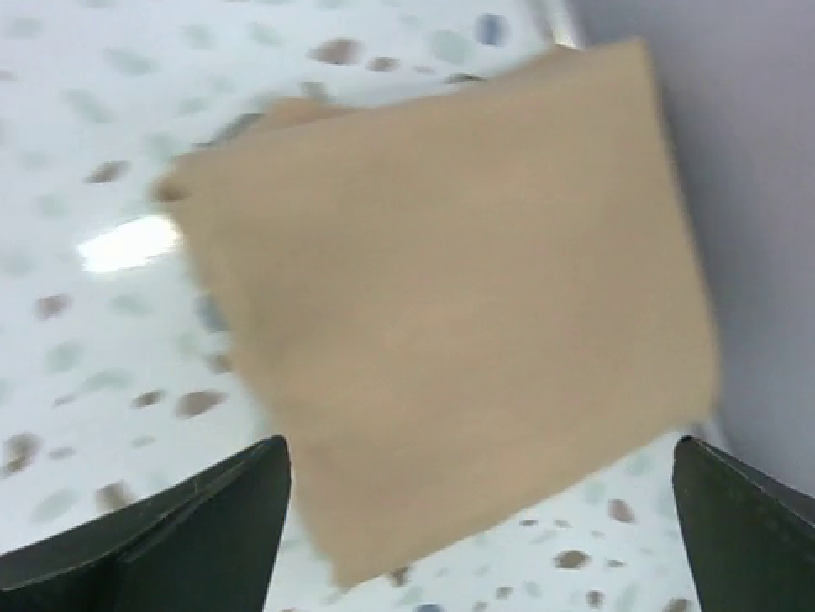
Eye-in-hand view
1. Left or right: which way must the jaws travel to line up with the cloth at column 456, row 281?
Left.
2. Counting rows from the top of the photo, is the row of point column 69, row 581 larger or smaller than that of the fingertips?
The row number is larger for point column 69, row 581.
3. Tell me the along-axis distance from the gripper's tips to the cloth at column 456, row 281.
Still 5.6 in.
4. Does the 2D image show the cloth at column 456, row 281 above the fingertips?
Yes.
